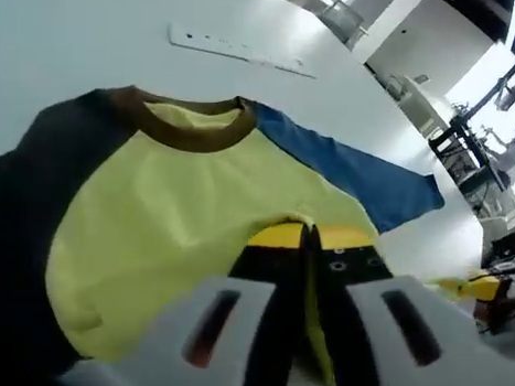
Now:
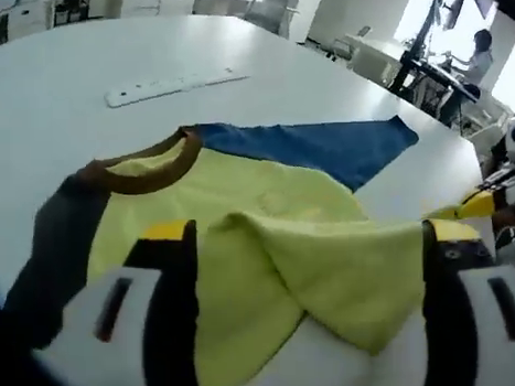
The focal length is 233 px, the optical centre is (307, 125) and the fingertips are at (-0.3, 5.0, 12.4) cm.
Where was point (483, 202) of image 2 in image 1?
[488, 286]
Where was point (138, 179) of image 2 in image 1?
[175, 130]
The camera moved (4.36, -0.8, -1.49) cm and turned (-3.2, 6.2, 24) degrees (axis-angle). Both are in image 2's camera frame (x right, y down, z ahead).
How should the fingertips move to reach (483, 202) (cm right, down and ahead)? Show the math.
Match in image 1: (488, 286)
Lens distortion: too large to triangulate
Estimated depth ≈ 22.7 cm
Right of the camera ≈ 22.9 cm
Down from the camera ≈ 10.1 cm
From the fingertips = (right, down, depth) − fingertips = (22.9, 10.1, 22.7) − (-0.3, 5.0, 12.4) = (23.2, 5.1, 10.3) cm
Would closing now pinch that exact spot? no
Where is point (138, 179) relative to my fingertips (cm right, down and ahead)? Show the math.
Match in image 1: (175, 130)
Lens distortion: too large to triangulate
Estimated depth ≈ 17.5 cm
Right of the camera ≈ -16.2 cm
Down from the camera ≈ 5.2 cm
From the fingertips = (right, down, depth) − fingertips = (-16.2, 5.2, 17.5) − (-0.3, 5.0, 12.4) = (-15.9, 0.2, 5.1) cm
Would closing now pinch that exact spot? no
